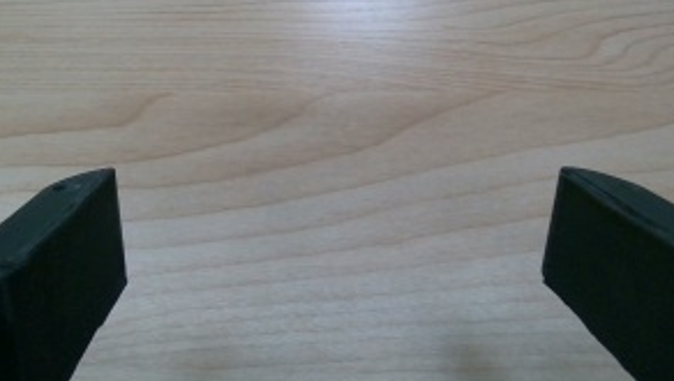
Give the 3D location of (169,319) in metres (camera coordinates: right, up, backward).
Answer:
(-0.042, -0.032, -0.125)

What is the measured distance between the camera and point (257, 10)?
0.18 m

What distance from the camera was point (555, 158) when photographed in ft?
0.50

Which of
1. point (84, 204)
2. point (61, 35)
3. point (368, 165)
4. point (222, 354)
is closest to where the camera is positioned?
point (84, 204)

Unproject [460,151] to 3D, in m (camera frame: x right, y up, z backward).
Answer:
(0.036, 0.012, -0.153)

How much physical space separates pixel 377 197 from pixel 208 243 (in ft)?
0.16

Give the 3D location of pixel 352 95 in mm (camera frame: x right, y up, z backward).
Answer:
(5, 31, -163)

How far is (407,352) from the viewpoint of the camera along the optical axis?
0.12 metres

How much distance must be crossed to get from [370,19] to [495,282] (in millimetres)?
102

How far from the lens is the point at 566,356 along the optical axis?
12.5 centimetres

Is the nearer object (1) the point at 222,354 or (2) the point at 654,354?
(2) the point at 654,354

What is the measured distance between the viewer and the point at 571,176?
3.56 inches

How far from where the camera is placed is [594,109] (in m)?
0.16

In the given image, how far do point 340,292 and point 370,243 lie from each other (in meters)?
0.02

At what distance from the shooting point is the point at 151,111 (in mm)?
157

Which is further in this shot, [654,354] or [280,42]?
[280,42]

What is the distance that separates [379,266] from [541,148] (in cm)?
6.2

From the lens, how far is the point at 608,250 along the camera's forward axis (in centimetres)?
8.3

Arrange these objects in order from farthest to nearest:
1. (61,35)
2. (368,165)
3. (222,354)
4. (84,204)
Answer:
(61,35), (368,165), (222,354), (84,204)

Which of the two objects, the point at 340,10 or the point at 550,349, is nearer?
the point at 550,349

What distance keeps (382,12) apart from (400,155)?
0.208 feet

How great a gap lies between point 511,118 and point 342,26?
6.6 cm

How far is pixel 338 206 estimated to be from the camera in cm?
14.3
